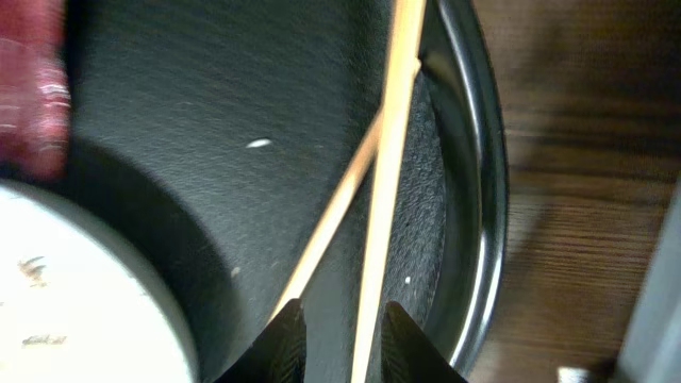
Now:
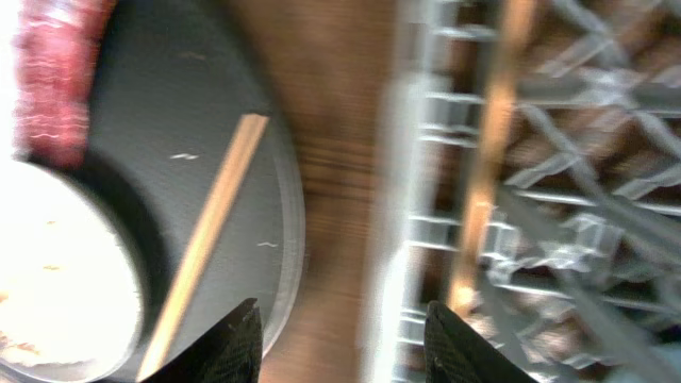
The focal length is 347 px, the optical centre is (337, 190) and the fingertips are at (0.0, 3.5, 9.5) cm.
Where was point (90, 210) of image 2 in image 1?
[96, 245]
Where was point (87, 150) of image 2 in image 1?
[74, 146]
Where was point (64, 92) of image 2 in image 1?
[21, 39]
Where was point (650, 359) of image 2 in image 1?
out of view
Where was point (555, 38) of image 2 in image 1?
out of view
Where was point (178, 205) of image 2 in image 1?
[254, 232]
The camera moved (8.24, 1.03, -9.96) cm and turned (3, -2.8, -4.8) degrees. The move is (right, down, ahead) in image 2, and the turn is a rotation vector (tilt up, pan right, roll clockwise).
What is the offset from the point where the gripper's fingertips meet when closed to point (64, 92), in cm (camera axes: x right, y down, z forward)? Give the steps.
Same point in image 1: (21, 39)
Lens distortion: small
With the camera's turn undone = (21, 39) rotated by (-3, 2.8, 4.8) degrees = (69, 42)
Shift in y = 42 - 92 = -50 px
Pixels from centre = 42 - 190 = -148 px
Depth = (focal length * move down - pixels from centre * move ahead) / shift = (347 * 1.03 - (-148) * (-9.96)) / (-50) = (357.41 - 1474.08) / (-50) = -1116.67 / (-50) = 22.3 cm
Right of the camera: about -17.8 cm
Down from the camera: about -6.4 cm
From the fingertips = (right, down, depth) - fingertips = (-17.8, -6.4, 22.3) - (0.0, 3.5, 9.5) = (-17.8, -9.9, 12.8) cm
Between the fingers? no
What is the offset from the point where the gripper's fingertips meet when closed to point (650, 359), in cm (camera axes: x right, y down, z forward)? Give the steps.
Same point in image 1: out of view, so can't triangulate
Estimated depth: about 14.5 cm
Right of the camera = (x - centre x) * depth / focal length = (650 - 337) * 14.5 / 347 = 13.1 cm
Down from the camera = (y - centre y) * depth / focal length = (359 - 190) * 14.5 / 347 = 7.1 cm
From the fingertips = (right, down, depth) - fingertips = (13.1, 7.1, 14.5) - (0.0, 3.5, 9.5) = (13.1, 3.6, 5.0) cm
Between the fingers? no
